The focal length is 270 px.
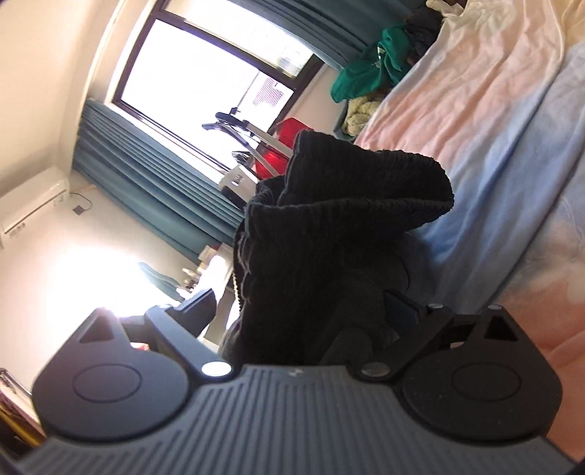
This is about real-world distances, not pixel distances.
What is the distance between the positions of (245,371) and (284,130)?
57.16 inches

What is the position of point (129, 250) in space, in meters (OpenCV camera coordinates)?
(-1.366, 0.184, 1.914)

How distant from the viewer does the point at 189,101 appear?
1887mm

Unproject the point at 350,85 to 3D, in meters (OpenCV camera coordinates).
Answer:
(0.282, -0.782, 1.346)

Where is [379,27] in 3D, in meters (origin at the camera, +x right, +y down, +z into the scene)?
(0.482, -1.193, 1.265)

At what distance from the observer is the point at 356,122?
1.370 meters

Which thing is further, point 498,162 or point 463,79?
point 463,79

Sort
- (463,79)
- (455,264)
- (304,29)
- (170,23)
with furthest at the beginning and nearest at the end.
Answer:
1. (170,23)
2. (304,29)
3. (463,79)
4. (455,264)

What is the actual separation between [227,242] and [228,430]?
7.170 ft

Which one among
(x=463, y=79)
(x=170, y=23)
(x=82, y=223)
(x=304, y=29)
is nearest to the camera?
(x=463, y=79)

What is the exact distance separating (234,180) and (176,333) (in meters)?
1.230

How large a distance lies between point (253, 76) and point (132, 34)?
3.640 feet

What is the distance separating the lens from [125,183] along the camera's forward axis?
2011mm

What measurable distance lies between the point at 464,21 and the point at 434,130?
33.3 cm

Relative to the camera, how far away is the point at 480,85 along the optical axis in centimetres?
29.8

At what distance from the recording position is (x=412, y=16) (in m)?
0.949

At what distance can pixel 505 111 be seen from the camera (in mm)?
235

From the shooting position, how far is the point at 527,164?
0.578 ft

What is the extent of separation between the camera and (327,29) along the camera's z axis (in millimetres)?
1323

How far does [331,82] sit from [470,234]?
5.473 ft

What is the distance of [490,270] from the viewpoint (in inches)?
6.78

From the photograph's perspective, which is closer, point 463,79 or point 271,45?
point 463,79

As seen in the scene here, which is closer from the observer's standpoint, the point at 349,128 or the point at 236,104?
the point at 349,128
